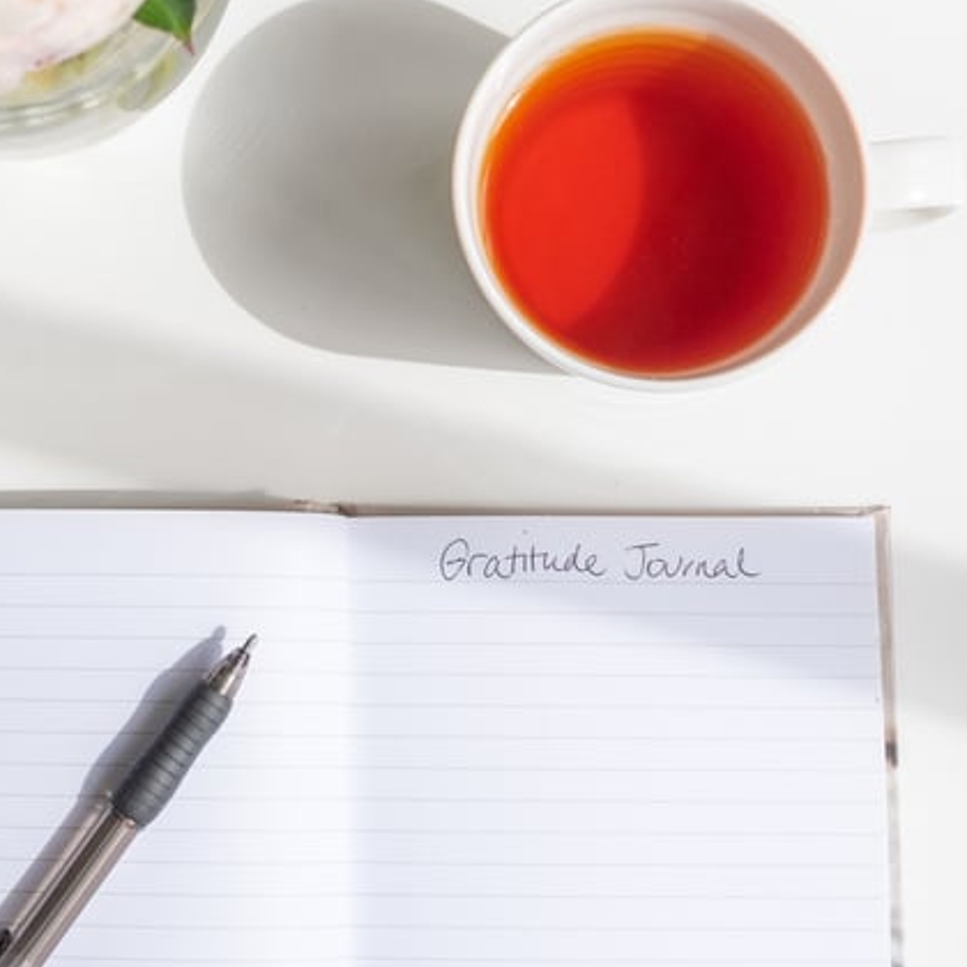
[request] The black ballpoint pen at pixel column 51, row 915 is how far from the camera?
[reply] 614 mm
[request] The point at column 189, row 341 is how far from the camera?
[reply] 642 mm
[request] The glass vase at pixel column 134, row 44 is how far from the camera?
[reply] 593 mm
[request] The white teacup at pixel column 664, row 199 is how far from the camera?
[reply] 618 mm
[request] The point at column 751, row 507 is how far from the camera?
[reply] 635 mm
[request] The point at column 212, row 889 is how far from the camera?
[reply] 617 mm
